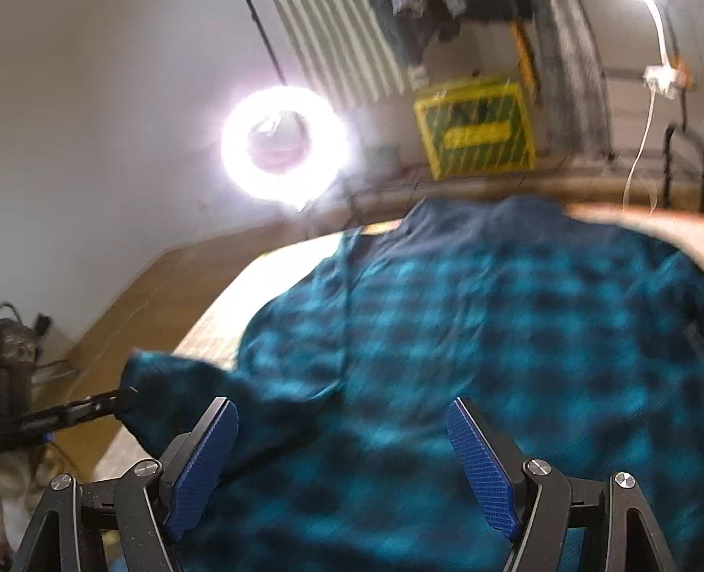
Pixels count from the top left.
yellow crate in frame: true
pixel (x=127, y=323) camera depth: 1622 mm
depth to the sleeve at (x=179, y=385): 278 mm
